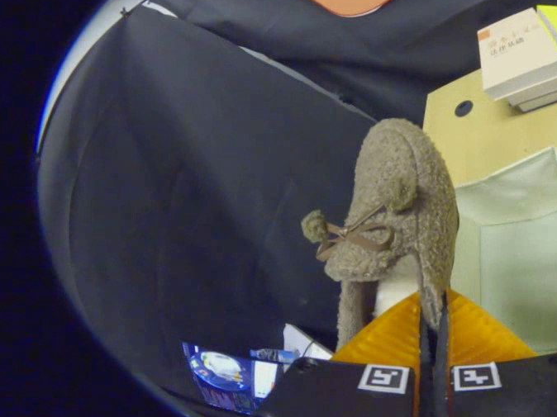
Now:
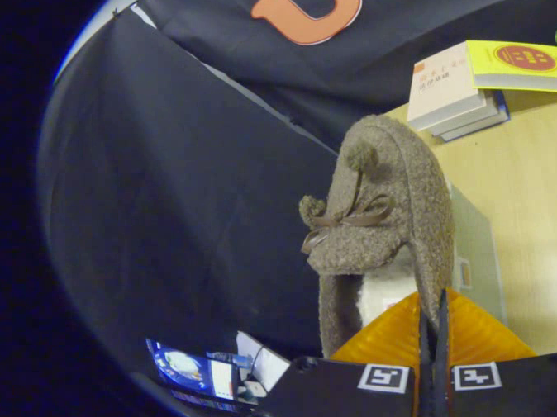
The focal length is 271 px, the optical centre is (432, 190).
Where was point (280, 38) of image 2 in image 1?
[322, 12]
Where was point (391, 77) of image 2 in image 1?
[450, 47]
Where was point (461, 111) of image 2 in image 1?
[544, 78]
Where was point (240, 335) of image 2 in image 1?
[288, 329]
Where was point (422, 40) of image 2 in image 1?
[481, 8]
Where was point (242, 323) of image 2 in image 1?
[289, 317]
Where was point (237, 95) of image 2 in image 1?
[279, 76]
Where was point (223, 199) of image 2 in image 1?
[270, 186]
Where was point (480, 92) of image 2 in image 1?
out of view
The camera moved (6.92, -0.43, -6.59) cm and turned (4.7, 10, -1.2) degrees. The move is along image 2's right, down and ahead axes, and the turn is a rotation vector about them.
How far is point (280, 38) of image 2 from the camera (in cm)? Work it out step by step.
Same point in image 1: (322, 12)
Lens distortion: too large to triangulate
Depth ≈ 60.8 cm
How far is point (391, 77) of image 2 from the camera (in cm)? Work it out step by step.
Same point in image 1: (450, 47)
Lens distortion: too large to triangulate
Depth ≈ 77.7 cm
